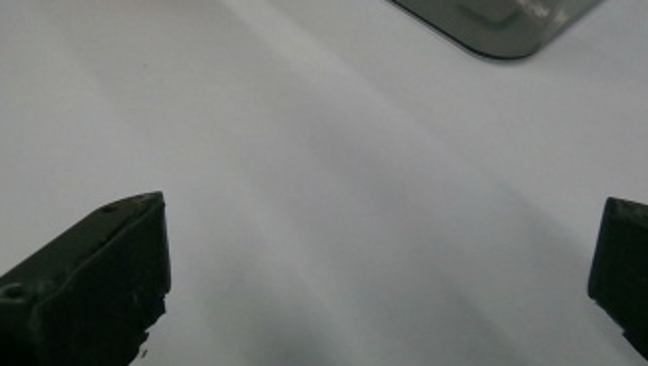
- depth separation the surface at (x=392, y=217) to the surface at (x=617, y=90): 2.4 centimeters
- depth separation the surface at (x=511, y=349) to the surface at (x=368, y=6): 7.7 centimeters
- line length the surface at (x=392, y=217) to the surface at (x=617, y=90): 10.5 centimeters
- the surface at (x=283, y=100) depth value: 16.4 centimeters
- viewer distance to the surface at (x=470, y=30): 18.0 centimeters
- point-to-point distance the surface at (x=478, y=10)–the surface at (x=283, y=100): 9.7 centimeters
